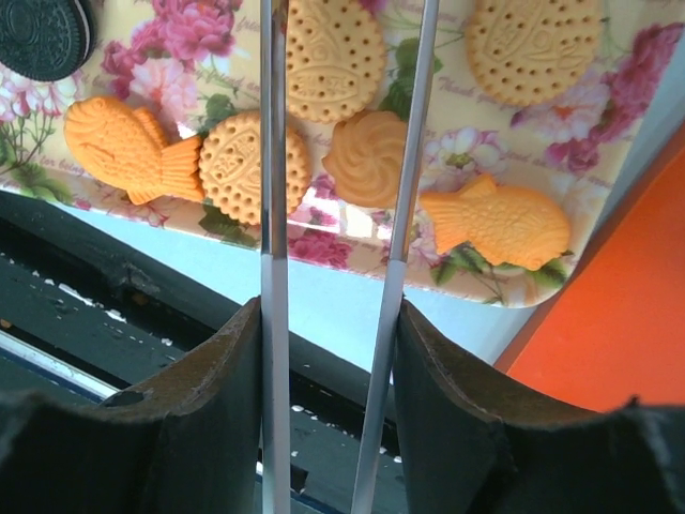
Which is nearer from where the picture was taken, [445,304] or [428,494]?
[428,494]

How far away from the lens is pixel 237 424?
0.317ft

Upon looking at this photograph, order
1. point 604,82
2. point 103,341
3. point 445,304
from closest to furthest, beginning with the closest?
point 604,82 < point 445,304 < point 103,341

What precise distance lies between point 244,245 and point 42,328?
138 millimetres

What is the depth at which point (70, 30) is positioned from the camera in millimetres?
175

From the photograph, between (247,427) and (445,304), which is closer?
(247,427)

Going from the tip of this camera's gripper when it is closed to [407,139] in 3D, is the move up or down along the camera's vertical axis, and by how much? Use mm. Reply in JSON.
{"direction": "up", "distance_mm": 59}

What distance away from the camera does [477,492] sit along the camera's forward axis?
0.06 meters

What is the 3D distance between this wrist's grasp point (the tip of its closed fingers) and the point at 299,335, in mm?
102

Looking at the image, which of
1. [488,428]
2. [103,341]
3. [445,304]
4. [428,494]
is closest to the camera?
[488,428]

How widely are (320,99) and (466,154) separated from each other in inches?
2.59

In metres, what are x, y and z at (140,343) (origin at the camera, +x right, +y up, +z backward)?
(-0.111, -0.047, -0.250)

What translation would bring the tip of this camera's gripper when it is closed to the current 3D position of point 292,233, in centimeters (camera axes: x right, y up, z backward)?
(-1.9, 2.7, -6.4)

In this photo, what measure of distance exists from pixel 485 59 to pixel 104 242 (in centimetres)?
20.6

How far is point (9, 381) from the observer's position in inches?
10.37

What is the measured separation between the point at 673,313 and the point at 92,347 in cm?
30.0

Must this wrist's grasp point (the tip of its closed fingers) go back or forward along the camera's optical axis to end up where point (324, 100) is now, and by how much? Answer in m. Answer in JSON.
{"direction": "forward", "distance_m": 0.032}

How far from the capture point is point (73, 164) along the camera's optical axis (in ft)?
0.70

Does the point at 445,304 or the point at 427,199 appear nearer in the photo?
the point at 427,199

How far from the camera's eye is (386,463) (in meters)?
0.27

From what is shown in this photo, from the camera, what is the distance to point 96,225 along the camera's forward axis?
0.23m

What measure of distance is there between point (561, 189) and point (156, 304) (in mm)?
213

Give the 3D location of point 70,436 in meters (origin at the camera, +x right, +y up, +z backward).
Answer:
(-0.024, -0.016, -0.041)

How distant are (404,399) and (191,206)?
5.50 inches

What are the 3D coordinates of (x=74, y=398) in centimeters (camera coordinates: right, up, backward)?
(-15.6, -8.2, -26.3)

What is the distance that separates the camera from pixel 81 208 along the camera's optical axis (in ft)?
0.67

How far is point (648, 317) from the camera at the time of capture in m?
0.22
